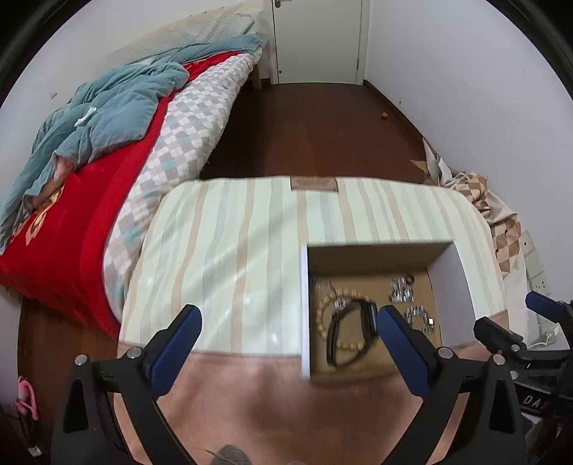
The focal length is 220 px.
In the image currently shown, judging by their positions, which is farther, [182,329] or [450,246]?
[450,246]

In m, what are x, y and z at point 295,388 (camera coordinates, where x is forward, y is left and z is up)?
(0.197, -0.008, -0.155)

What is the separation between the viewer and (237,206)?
0.324 metres

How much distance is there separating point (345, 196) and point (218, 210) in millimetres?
195

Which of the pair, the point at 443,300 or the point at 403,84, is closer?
the point at 443,300

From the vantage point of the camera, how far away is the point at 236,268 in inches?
10.64

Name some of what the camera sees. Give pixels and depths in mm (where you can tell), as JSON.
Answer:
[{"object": "cardboard box", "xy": [376, 255], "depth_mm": 223}, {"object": "gold bead bracelet", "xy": [324, 311]}]

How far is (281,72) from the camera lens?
167.7cm

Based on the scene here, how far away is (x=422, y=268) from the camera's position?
0.253 meters

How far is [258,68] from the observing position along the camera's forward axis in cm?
159.8

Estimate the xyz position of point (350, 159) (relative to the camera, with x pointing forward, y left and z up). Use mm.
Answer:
(1081, -331, 443)

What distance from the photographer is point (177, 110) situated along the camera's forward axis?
492 millimetres

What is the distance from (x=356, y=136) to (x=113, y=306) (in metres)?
1.407

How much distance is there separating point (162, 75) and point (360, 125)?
1240 mm

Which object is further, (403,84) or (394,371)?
(403,84)

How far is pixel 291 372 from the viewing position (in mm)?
206

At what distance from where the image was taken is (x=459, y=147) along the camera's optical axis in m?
0.787

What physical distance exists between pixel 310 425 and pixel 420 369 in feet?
0.598
